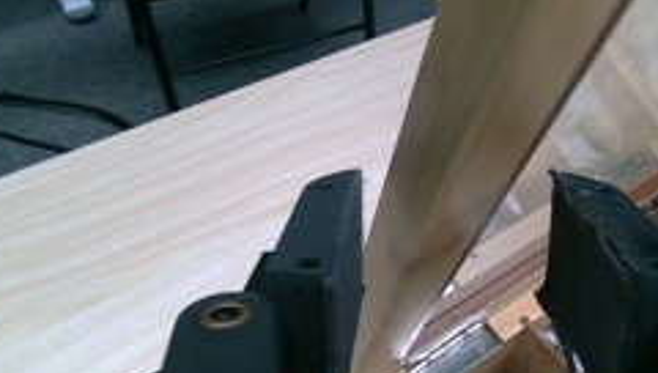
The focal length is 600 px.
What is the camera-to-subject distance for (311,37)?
4.880 ft

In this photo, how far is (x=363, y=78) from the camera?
0.45 meters

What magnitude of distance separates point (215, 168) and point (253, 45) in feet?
3.81

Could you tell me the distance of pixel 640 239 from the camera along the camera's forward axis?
0.251 feet

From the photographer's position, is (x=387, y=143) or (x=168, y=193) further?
(x=387, y=143)

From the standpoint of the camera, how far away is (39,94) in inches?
55.34

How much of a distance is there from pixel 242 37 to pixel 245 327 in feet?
4.97

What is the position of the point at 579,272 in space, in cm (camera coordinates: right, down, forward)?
(3.8, 1.3, 8.5)

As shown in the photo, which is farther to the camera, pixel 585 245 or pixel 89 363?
pixel 89 363

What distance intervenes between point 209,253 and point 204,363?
0.29m

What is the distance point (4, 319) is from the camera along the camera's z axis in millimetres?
324

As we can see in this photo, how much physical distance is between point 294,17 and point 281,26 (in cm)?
5.0

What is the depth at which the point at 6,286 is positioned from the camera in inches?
13.28

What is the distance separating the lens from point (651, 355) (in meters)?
0.07

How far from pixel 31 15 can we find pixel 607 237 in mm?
1758

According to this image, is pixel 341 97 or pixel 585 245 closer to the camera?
pixel 585 245

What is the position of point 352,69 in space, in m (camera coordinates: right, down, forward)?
(0.019, -0.089, 0.459)

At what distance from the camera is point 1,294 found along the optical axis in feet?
1.10

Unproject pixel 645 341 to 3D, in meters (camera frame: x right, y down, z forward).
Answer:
(0.040, 0.019, 0.070)

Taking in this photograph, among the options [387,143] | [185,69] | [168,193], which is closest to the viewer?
[168,193]

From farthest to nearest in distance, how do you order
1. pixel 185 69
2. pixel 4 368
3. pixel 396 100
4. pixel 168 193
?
pixel 185 69, pixel 396 100, pixel 168 193, pixel 4 368

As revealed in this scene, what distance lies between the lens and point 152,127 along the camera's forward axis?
419mm

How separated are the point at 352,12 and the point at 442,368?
1.47m
